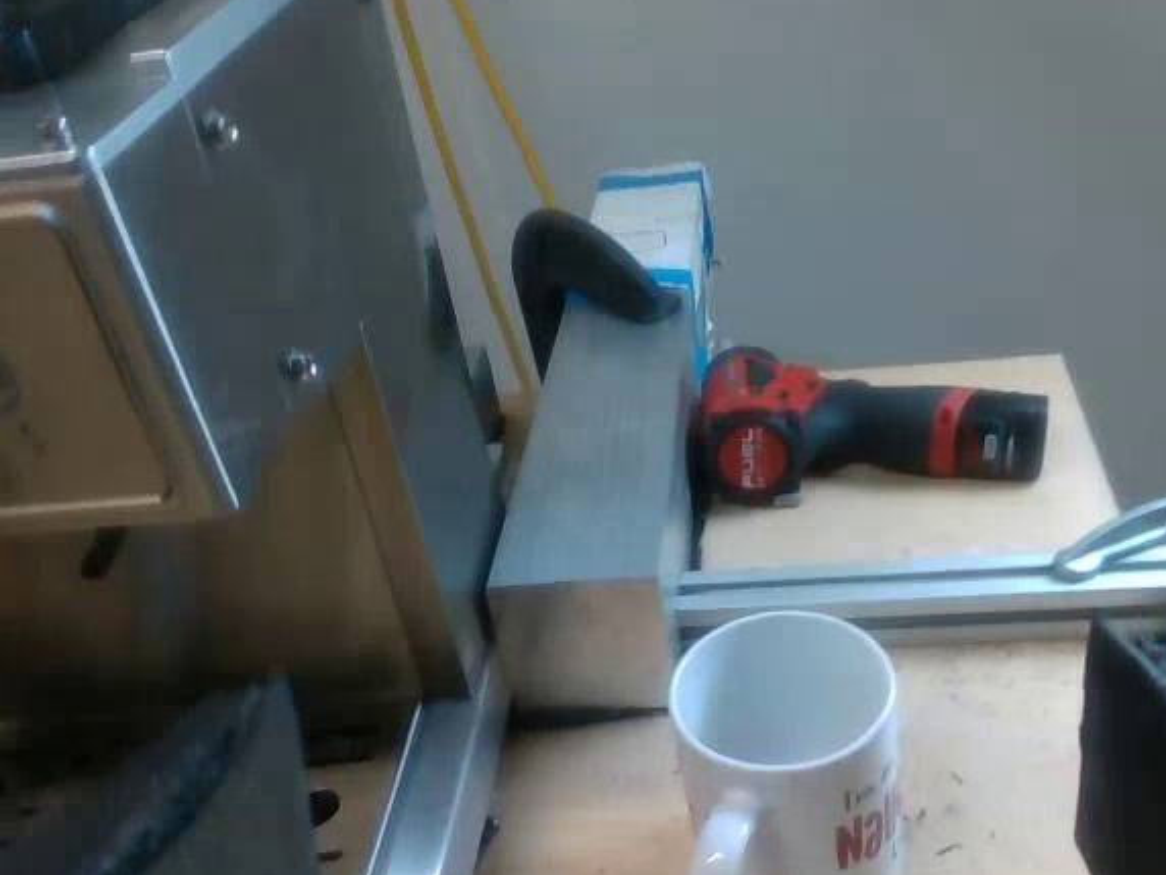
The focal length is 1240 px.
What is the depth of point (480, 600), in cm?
54.2
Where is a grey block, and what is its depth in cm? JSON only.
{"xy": [602, 478], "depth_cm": 60.1}
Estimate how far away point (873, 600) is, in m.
0.573
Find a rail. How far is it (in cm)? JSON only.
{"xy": [938, 584], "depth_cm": 57.8}
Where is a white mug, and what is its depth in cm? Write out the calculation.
Location: (785, 794)
Endpoints: (688, 794), (897, 777)
Apparent size = √((897 − 688)² + (794 − 777)²) = 210 px
True size ≈ 7.4 cm
Depth = focal length × true size / apparent size = 1240 × 7.4 / 210 = 43.7 cm
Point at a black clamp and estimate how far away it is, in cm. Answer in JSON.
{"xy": [581, 264], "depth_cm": 77.4}
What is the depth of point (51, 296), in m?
0.300
